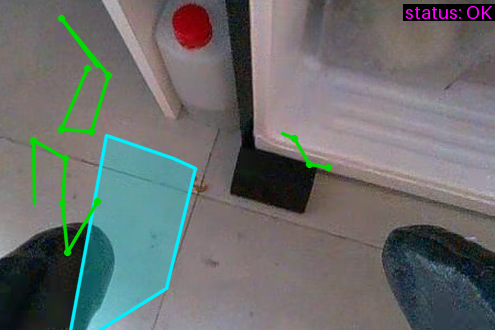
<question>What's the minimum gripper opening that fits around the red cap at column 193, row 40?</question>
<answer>~40 mm.</answer>
